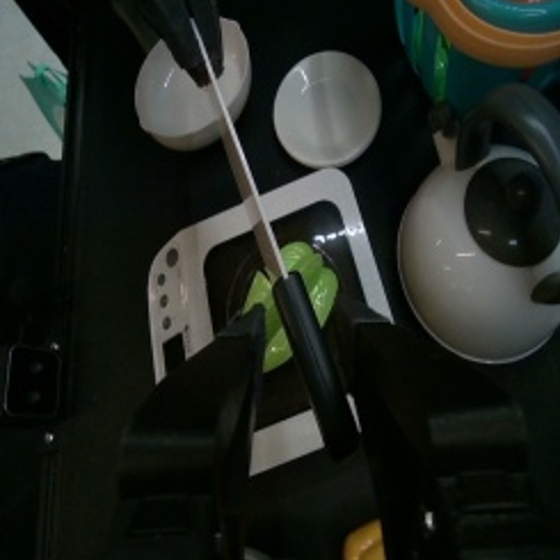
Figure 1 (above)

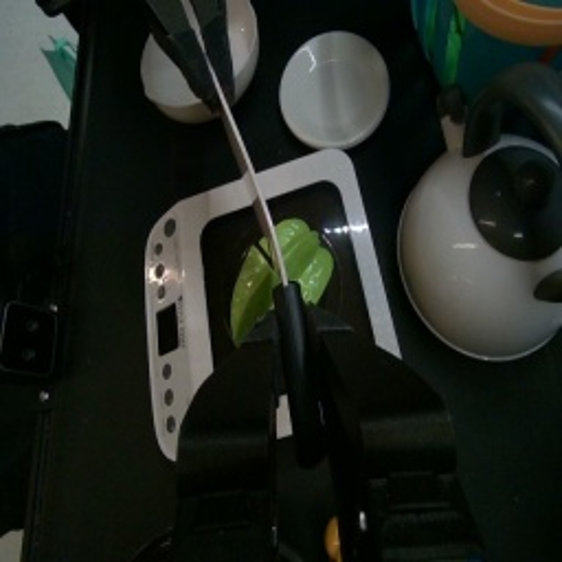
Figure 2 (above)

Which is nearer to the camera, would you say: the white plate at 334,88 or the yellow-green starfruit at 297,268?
the yellow-green starfruit
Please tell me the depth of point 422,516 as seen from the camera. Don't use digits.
seven centimetres
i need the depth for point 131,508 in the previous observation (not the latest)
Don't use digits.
seven centimetres
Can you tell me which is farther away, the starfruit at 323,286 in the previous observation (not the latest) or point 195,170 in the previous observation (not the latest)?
point 195,170 in the previous observation (not the latest)
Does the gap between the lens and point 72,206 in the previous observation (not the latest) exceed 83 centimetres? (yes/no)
no
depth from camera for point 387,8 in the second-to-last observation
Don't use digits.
thirty-nine centimetres
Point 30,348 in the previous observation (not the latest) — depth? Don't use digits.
twenty-nine centimetres
